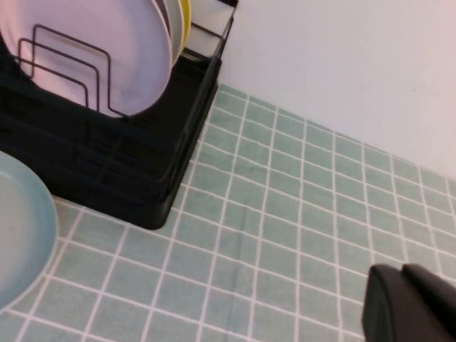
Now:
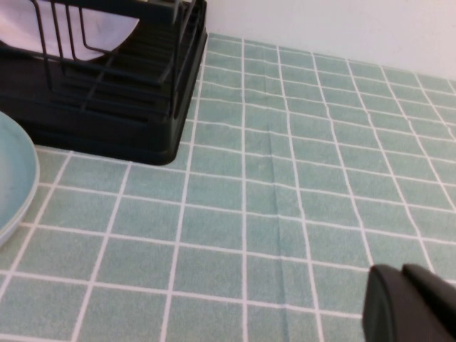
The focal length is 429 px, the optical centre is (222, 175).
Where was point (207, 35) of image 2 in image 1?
[217, 88]
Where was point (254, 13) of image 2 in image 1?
[263, 80]
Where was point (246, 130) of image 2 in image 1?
[228, 201]
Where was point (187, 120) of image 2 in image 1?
[182, 184]
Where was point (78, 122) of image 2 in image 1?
[95, 188]
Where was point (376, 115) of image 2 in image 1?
[342, 199]
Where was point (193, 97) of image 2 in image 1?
[191, 161]
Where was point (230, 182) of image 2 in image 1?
[204, 255]
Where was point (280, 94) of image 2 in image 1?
[266, 165]
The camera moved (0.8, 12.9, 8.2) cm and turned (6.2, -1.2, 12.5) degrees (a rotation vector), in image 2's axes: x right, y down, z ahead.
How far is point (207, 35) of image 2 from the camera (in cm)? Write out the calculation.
In image 1: (217, 88)
Lens distortion: small
Without the rotation = (217, 88) rotated by (-6.2, 1.2, -12.5) degrees = (213, 137)
Shift in y = 137 - 35 = 102 px
Pixels from centre = 137 - 175 = -38 px
Depth = (focal length * move down - pixels from centre * move ahead) / shift = (429 * 12.9 - (-38) * 8.2) / 102 = (5534.1 - (-311.6)) / 102 = 5845.7 / 102 = 57.3 cm
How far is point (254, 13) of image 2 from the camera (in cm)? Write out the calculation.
In image 1: (263, 80)
Lens distortion: small
Without the rotation = (263, 80) rotated by (-6.2, 1.2, -12.5) degrees = (255, 120)
Shift in y = 120 - 13 = 107 px
Pixels from centre = 120 - 175 = -55 px
Depth = (focal length * move down - pixels from centre * move ahead) / shift = (429 * 12.9 - (-55) * 8.2) / 107 = (5534.1 - (-451)) / 107 = 5985.1 / 107 = 55.9 cm
